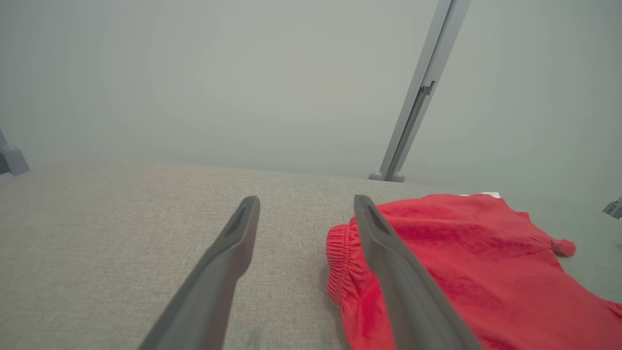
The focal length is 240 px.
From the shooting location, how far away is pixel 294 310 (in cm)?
17.5

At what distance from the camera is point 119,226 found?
0.726ft

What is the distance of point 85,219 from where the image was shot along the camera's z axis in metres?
0.223

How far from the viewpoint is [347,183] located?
0.362m

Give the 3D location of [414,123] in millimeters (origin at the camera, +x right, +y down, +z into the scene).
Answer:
(277, -164, 635)

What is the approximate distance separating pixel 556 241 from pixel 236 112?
60.0 cm

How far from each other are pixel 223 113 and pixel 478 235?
0.539 meters

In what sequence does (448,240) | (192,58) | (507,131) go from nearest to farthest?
(448,240), (192,58), (507,131)

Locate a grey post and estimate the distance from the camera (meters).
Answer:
[413,112], 0.618 meters

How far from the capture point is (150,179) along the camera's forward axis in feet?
0.970

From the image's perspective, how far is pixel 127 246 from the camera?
0.203 m

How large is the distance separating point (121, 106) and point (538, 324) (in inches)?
29.69

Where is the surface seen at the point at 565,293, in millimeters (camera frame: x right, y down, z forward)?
(230, 99, 203)

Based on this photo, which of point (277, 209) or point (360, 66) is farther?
point (360, 66)

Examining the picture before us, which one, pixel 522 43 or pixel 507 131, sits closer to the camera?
pixel 522 43

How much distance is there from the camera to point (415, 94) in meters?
0.589

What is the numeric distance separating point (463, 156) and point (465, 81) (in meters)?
0.221

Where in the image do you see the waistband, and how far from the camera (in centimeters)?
(336, 257), 17.0 centimeters

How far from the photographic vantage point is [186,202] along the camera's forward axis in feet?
0.870
